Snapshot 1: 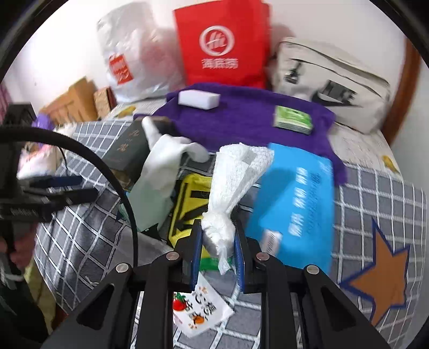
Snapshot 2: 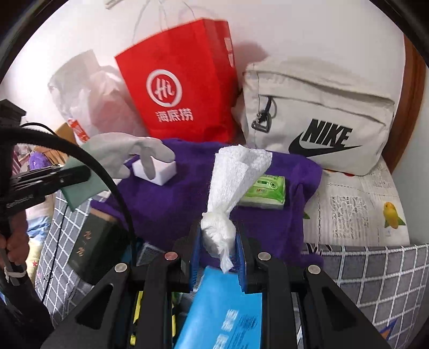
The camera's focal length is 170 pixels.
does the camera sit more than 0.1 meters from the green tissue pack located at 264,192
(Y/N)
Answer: Y
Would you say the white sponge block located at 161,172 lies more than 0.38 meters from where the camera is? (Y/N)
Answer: N
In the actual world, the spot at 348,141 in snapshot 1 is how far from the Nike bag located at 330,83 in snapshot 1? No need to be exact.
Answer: 0.14 meters
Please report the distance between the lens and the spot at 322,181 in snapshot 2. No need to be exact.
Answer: 0.26 meters
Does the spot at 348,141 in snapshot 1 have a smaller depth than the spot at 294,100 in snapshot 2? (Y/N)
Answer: N
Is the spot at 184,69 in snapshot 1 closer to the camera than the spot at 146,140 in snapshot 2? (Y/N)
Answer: N
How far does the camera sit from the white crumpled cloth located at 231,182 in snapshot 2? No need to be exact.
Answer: 0.12 meters
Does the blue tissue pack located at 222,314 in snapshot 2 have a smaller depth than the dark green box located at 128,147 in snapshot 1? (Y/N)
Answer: Y
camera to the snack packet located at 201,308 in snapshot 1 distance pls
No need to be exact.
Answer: 0.14 meters
